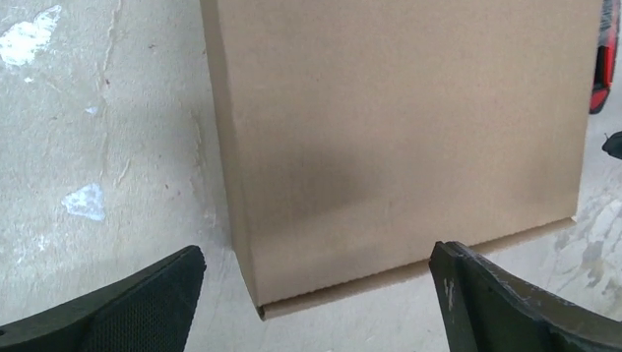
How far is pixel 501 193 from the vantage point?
19.6 cm

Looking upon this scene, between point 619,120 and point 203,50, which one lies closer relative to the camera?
point 203,50

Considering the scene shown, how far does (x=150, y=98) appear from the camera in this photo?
7.68 inches

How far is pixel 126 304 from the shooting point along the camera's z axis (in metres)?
0.102

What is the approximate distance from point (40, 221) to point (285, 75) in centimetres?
13.1

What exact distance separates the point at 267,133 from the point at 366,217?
0.056 metres

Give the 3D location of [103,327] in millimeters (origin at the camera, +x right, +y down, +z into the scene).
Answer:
(-44, 32, 93)

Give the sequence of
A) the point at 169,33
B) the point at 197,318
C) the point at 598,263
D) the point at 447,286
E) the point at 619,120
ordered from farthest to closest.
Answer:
the point at 598,263
the point at 619,120
the point at 197,318
the point at 169,33
the point at 447,286

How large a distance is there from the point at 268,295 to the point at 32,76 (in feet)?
0.424

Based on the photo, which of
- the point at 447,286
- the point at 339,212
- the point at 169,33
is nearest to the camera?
the point at 447,286

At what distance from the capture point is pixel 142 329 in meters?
0.109

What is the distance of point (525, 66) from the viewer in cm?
18.2

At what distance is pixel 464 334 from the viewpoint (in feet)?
0.423

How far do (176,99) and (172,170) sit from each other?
0.033 metres

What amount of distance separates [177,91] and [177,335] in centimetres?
11.1

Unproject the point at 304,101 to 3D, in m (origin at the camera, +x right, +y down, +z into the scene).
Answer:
(-0.002, -0.027, 0.153)

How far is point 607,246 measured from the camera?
34.4 centimetres

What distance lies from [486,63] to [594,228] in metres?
0.244

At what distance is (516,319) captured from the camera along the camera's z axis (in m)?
0.088

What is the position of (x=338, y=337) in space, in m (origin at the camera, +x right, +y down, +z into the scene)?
(0.018, 0.103, 0.268)

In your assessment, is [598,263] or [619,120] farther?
[598,263]

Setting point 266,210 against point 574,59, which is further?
point 574,59

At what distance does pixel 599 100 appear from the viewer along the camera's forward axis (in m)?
0.271
